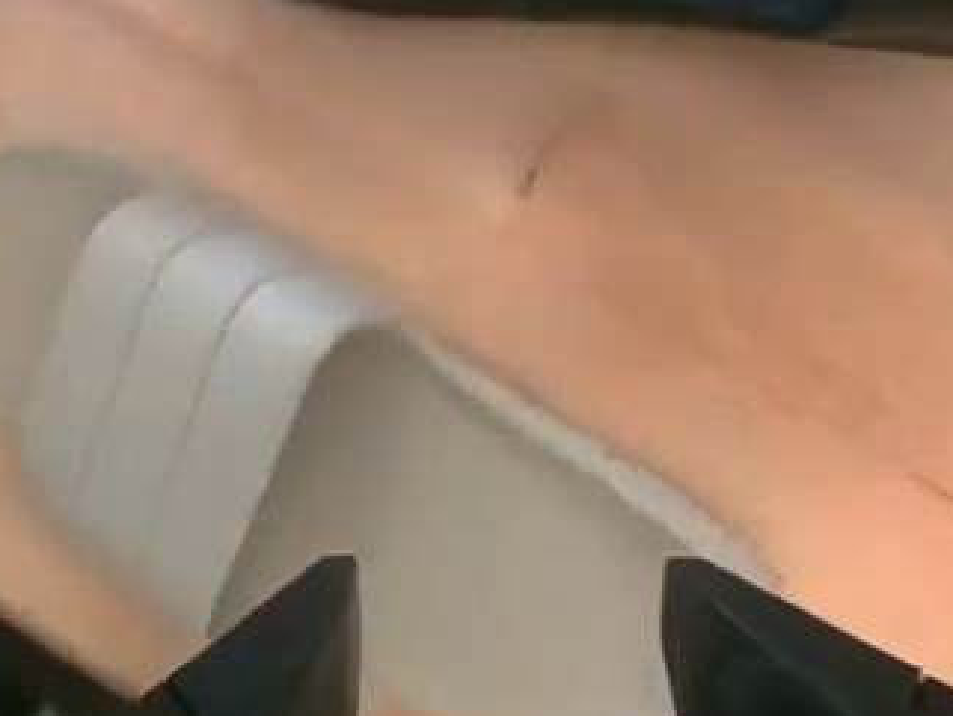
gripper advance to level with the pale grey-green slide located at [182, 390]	13.0 centimetres.
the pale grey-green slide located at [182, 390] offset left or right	7.6 centimetres left.
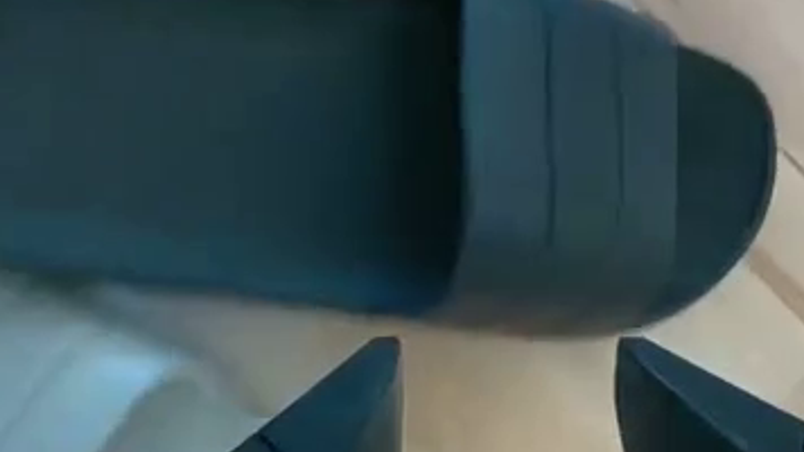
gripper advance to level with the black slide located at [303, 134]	11.3 centimetres.
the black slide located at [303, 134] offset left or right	5.6 centimetres left.
